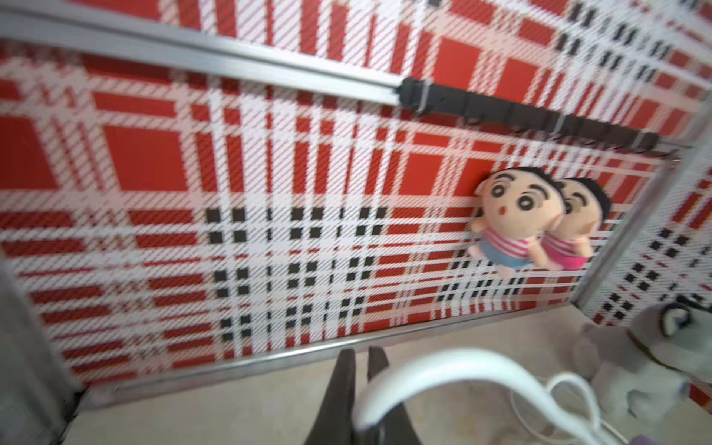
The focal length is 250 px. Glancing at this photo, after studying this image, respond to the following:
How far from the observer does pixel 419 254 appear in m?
0.524

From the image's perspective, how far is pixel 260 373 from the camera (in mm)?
438

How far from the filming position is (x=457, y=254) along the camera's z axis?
0.565 metres

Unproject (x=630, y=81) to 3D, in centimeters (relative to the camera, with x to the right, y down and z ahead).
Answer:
(49.3, -23.7, 45.4)

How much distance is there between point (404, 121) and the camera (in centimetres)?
35.9

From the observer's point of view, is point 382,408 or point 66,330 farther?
point 66,330

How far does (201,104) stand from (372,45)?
7.98 inches

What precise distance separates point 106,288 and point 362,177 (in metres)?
0.378

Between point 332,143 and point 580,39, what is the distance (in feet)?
1.352

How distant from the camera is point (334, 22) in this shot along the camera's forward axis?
0.899ft

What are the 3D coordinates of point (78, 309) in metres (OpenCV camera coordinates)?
(-0.378, 0.113, 0.334)

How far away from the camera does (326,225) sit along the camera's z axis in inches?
16.03

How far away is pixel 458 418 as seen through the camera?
1.419 feet

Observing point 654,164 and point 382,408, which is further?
point 654,164

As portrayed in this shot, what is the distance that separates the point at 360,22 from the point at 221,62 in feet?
0.511

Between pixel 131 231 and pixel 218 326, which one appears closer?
pixel 131 231

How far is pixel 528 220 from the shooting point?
38.5 cm
